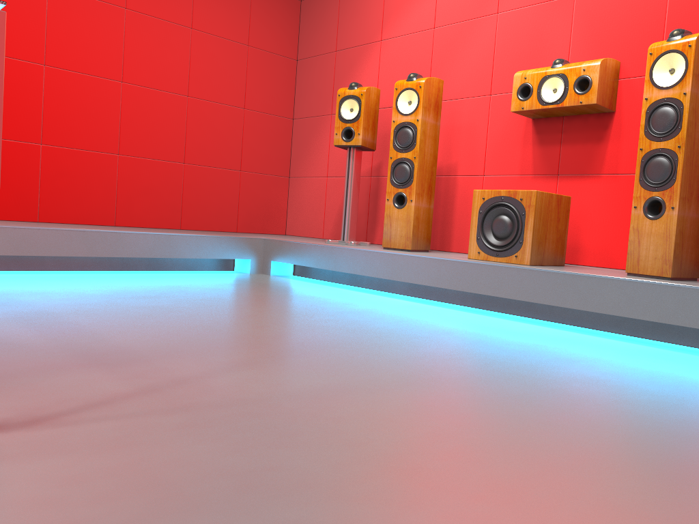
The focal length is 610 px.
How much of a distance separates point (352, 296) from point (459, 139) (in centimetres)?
139

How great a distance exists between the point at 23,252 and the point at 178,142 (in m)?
1.67

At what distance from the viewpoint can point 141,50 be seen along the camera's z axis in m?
4.26

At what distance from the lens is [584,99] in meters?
3.09

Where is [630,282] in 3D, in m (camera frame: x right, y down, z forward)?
(1.10, 0.08, 2.37)

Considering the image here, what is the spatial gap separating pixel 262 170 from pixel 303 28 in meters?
1.26

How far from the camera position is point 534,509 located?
86cm

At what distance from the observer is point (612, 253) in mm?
3211

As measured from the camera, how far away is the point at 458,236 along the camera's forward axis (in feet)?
12.9

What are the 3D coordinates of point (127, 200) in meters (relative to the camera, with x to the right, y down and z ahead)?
(-1.58, -0.44, 4.29)

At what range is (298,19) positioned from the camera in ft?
16.9

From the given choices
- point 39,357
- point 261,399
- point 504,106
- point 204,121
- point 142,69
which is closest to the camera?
point 261,399

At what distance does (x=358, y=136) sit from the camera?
3.88 meters

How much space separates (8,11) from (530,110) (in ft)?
10.4

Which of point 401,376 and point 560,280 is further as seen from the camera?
point 560,280

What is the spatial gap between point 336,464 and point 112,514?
346 mm

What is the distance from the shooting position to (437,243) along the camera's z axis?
4065mm

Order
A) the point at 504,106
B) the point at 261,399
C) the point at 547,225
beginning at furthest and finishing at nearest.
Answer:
the point at 504,106, the point at 547,225, the point at 261,399

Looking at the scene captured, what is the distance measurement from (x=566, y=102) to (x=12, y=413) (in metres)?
2.93

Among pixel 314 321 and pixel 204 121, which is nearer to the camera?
pixel 314 321

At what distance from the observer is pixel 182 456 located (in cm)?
96

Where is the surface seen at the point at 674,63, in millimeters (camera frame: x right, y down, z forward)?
(1355, -828, 2527)

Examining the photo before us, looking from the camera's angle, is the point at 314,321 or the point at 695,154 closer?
the point at 314,321
